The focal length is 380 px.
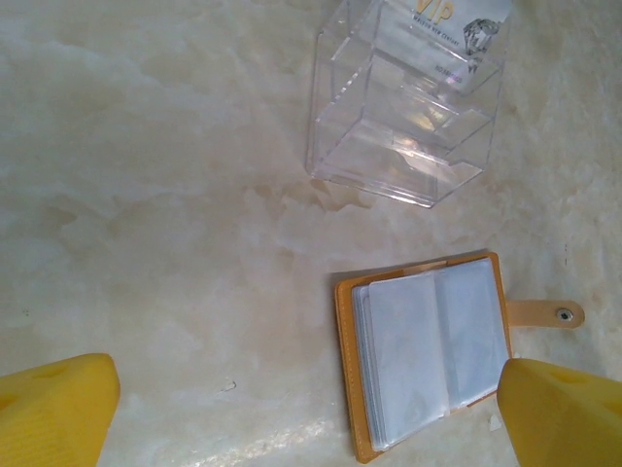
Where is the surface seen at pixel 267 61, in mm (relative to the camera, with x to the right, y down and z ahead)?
(-21, -100, 219)

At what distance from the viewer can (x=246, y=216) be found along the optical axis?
0.202 m

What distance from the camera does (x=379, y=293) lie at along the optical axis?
0.760 feet

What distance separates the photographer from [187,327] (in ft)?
0.593

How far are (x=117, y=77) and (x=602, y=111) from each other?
0.517 meters

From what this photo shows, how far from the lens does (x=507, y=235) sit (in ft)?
1.052

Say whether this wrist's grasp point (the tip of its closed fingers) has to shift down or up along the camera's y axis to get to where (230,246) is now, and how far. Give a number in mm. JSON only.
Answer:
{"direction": "up", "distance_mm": 29}

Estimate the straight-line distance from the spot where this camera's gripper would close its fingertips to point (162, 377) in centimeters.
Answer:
10.7

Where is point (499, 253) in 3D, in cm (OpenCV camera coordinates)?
(15.9, 1.4, 31.1)

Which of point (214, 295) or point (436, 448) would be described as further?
point (436, 448)

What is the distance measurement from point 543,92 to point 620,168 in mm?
171

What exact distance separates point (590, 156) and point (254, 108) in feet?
1.313

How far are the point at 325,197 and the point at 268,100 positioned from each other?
64 mm

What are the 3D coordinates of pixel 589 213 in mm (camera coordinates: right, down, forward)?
(302, -25, 401)

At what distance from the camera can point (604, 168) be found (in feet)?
1.411

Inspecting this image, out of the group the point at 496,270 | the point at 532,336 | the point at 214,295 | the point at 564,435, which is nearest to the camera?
the point at 564,435

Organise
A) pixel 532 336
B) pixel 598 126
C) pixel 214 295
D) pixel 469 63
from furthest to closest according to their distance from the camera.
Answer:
1. pixel 598 126
2. pixel 532 336
3. pixel 469 63
4. pixel 214 295

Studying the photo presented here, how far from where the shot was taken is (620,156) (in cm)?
45.8

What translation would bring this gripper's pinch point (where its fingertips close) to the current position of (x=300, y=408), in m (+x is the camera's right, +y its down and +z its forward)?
(-0.003, 0.058, 0.112)

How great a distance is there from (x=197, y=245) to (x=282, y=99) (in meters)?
0.098

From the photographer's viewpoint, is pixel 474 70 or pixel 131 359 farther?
pixel 474 70

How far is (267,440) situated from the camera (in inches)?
7.66

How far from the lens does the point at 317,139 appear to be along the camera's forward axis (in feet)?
0.757

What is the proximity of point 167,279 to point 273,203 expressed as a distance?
0.069 metres

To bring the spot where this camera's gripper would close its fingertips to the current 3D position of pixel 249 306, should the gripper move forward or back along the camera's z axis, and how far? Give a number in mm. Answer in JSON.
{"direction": "forward", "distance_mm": 104}

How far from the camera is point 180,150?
0.617ft
